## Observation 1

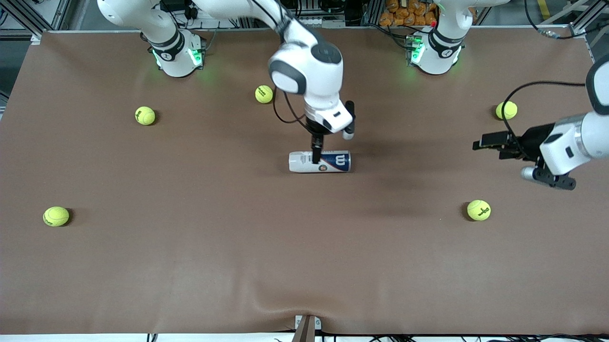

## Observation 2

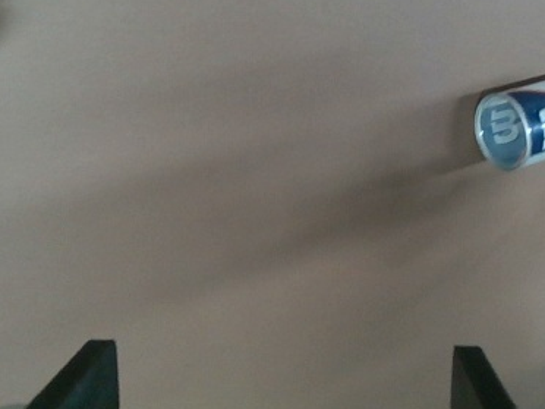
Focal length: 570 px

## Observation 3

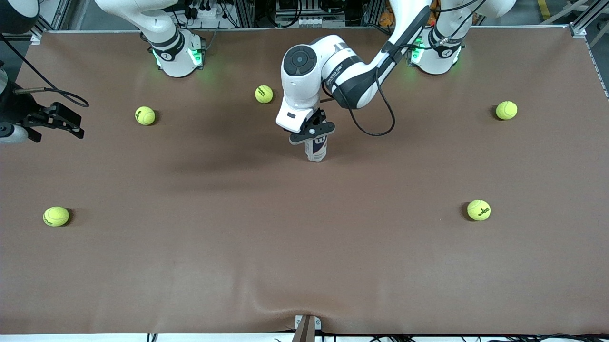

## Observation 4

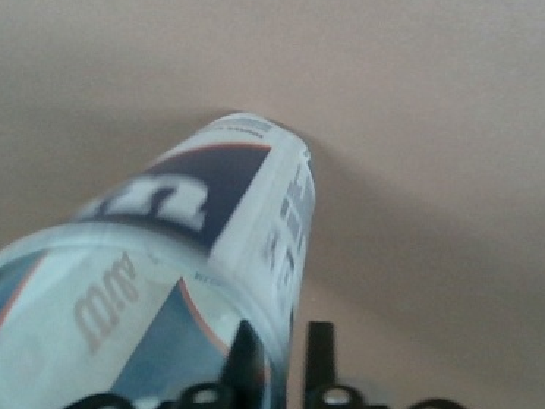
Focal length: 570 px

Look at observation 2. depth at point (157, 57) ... 16.9in
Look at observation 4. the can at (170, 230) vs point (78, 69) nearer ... the can at (170, 230)
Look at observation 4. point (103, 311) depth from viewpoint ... 7.7in
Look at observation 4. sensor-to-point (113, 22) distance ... 12.3in
